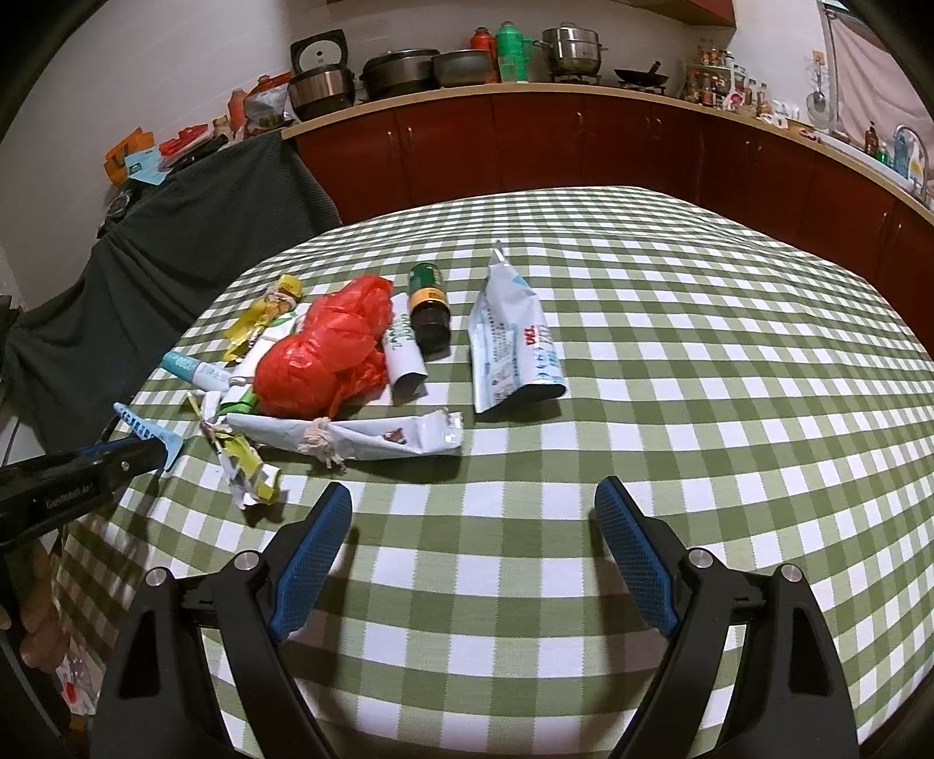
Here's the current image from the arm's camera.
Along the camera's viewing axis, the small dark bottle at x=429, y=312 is 18.5 centimeters out.
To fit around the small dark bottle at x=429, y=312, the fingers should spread 2.1 centimeters.
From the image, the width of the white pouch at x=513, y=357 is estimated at 3.8 centimeters.
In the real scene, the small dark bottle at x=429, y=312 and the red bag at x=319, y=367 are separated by 6.7 centimeters, point to point.
